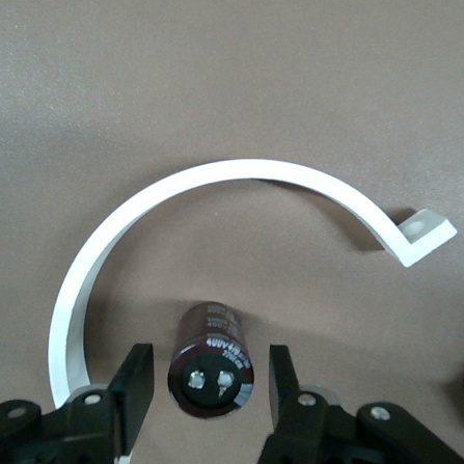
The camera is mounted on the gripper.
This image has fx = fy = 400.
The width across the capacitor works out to 0.03 m.
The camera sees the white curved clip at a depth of 0.15 m.
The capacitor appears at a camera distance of 0.14 m.
